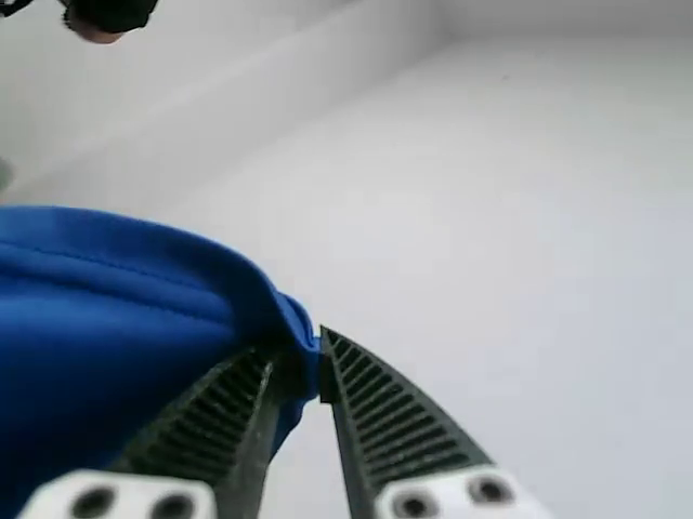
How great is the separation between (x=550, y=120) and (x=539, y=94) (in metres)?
0.078

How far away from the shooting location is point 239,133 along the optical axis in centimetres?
96.4

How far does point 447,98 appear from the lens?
772mm

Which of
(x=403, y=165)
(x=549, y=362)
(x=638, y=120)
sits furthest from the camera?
(x=403, y=165)

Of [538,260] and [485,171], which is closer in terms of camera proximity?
[538,260]

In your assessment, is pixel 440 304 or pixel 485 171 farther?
pixel 485 171

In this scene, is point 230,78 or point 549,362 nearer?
point 549,362

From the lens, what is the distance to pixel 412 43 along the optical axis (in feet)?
3.254

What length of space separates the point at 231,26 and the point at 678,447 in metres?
0.923

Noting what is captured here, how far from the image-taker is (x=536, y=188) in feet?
1.720

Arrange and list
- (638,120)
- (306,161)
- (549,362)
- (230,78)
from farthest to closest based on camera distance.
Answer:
(230,78) → (306,161) → (638,120) → (549,362)

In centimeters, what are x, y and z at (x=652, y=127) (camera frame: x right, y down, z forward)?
(33.6, -13.6, 53.1)

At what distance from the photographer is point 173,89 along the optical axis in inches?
36.53

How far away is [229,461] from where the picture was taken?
8.5 cm

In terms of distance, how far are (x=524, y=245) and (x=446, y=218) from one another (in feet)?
0.327

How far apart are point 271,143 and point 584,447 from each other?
2.440ft

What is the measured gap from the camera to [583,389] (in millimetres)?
341

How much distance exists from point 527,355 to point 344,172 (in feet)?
1.349

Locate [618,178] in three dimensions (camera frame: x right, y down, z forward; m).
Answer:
(0.275, -0.074, 0.488)

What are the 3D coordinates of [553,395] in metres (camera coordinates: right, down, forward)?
(0.150, 0.100, 0.346)

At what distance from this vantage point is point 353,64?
0.979m

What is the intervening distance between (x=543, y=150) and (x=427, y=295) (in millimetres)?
246

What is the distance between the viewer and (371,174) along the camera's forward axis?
67.7 centimetres
